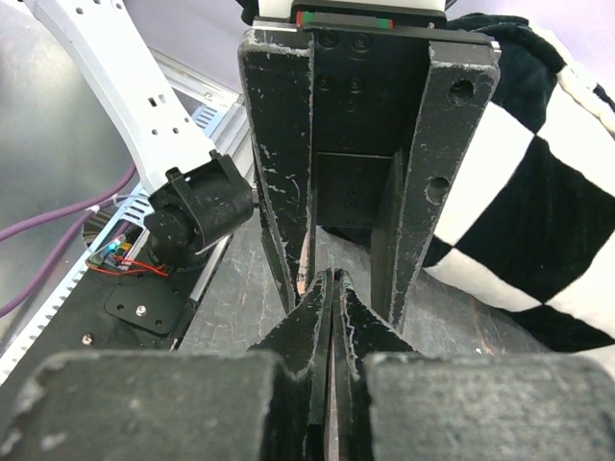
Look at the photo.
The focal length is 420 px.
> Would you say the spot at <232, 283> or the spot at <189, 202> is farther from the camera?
the spot at <232, 283>
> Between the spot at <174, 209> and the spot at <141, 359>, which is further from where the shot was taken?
the spot at <174, 209>
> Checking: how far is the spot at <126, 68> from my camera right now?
36.2 cm
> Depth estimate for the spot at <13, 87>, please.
53.5 cm
